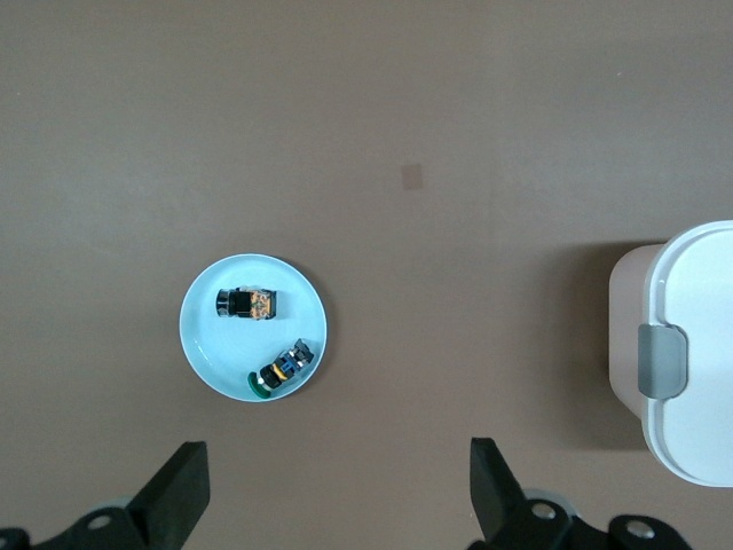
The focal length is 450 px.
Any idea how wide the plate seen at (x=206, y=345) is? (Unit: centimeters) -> 18.8 cm
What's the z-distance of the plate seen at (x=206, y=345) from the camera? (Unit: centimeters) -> 56.8 cm
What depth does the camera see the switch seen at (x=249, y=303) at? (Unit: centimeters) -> 53.4 cm
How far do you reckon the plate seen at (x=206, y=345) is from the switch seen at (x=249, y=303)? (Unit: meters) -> 0.092 m
